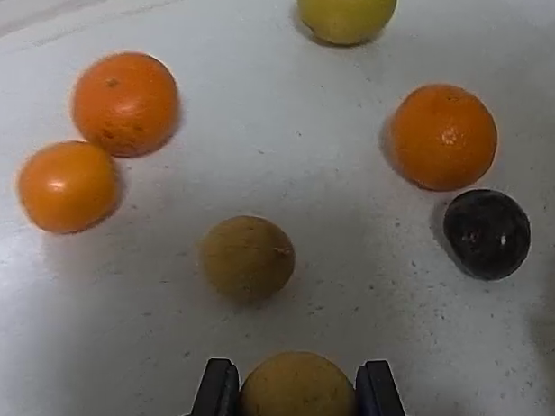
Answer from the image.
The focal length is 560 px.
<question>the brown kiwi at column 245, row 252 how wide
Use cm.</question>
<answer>Roughly 2.7 cm.</answer>
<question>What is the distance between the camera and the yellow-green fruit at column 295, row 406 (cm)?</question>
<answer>Roughly 10.6 cm.</answer>
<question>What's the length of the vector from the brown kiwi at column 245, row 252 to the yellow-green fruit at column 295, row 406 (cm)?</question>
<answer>Roughly 5.9 cm.</answer>
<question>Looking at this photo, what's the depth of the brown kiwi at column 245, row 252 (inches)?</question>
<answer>Roughly 6.1 in.</answer>
